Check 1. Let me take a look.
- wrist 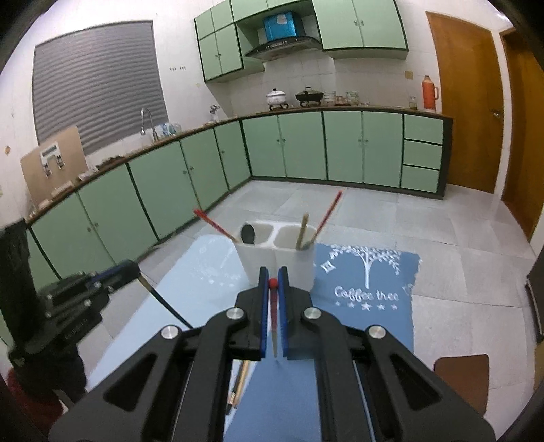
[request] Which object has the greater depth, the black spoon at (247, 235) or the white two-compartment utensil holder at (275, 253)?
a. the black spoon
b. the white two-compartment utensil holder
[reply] a
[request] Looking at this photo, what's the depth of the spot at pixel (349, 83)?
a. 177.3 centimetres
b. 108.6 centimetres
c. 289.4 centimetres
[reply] a
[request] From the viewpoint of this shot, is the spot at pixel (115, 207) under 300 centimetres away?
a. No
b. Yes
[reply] b
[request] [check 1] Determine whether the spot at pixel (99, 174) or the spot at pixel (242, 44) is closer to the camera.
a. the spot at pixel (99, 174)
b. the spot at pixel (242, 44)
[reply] a
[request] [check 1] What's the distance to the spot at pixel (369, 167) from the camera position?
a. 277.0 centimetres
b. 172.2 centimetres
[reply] b
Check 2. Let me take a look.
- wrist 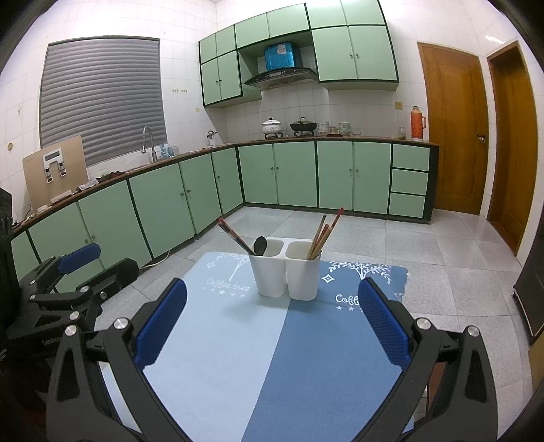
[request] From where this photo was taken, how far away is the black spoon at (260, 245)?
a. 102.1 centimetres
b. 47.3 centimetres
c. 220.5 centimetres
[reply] b
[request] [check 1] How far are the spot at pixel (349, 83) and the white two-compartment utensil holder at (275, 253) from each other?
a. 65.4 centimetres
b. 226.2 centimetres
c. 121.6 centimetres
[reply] b
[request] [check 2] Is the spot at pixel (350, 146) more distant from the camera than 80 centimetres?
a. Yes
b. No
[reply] a
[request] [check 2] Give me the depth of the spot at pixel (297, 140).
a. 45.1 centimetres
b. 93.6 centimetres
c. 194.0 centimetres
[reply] c
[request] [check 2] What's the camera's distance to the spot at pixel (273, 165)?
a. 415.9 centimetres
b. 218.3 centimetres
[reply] b
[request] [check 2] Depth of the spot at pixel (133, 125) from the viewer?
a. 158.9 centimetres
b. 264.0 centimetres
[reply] a
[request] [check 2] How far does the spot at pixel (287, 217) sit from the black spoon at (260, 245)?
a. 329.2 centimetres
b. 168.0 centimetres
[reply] b
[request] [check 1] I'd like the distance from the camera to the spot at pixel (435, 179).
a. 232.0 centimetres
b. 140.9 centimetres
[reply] b
